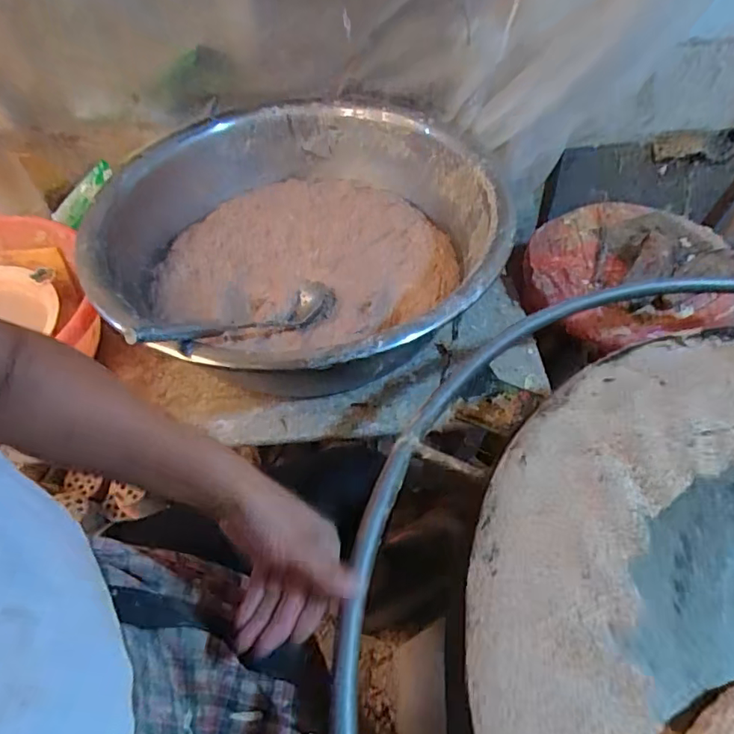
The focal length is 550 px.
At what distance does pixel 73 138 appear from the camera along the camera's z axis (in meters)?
1.060

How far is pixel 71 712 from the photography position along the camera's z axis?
250 millimetres

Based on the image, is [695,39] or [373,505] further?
[695,39]

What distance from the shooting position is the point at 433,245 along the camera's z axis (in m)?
0.916

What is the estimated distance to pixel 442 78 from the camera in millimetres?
916

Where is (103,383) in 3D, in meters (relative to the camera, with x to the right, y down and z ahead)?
(-0.204, 0.013, 0.421)

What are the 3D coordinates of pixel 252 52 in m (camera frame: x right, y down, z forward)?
(-0.231, -0.632, 1.096)

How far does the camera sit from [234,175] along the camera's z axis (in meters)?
1.038

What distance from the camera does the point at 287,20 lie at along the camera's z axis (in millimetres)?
1004

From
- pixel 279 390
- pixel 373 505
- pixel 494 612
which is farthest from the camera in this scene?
pixel 279 390

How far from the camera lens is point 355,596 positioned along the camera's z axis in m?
0.400

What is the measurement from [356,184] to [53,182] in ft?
1.847

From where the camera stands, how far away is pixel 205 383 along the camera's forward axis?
0.813 meters

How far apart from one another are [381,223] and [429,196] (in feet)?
0.317

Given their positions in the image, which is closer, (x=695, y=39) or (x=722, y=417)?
(x=722, y=417)

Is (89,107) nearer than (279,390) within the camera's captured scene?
No

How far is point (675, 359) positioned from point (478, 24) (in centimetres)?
75.0

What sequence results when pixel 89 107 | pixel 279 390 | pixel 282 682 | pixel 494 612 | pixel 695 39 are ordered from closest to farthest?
pixel 494 612
pixel 282 682
pixel 279 390
pixel 695 39
pixel 89 107

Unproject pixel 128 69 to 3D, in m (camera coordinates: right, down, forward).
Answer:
(-0.406, -0.508, 0.929)

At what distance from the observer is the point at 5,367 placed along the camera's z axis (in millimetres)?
409

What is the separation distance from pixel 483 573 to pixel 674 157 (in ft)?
3.141

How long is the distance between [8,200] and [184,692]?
97.8 cm

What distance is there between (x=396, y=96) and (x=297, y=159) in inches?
8.47
